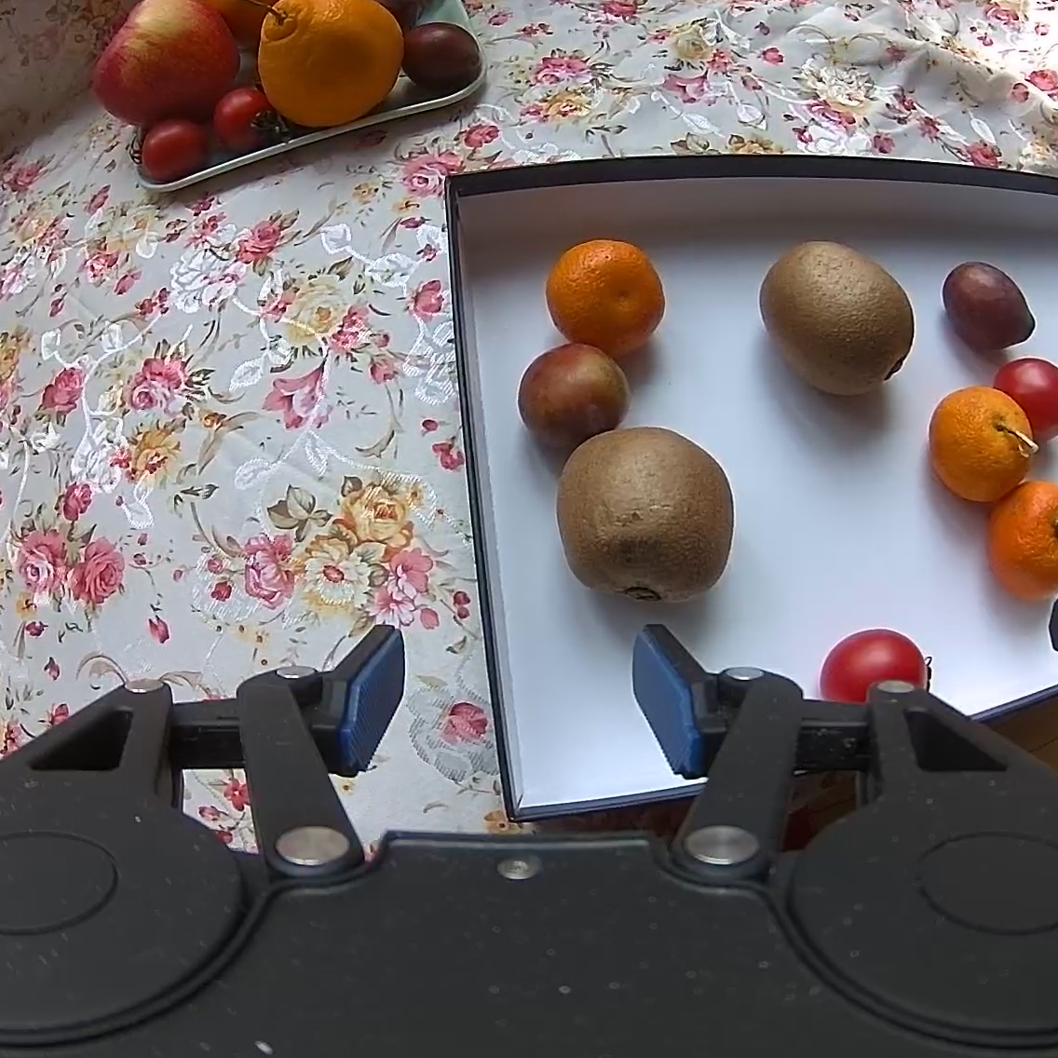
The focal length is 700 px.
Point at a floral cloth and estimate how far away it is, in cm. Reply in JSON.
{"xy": [87, 432], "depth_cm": 25.2}
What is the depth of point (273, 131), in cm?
27.9
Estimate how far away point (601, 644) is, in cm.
22.0
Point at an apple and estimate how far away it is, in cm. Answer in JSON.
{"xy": [169, 62], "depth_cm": 25.2}
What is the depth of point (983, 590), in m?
0.218
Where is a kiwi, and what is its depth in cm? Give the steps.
Position in the image: (641, 499)
Edge pixels: (556, 506), (733, 520)
Span in the image = √((733 − 556)² + (520 − 506)²) = 178 px
Actual span ≈ 5.2 cm
Depth = focal length × actual span / span in the image = 700 × 5.2 / 178 = 20.4 cm
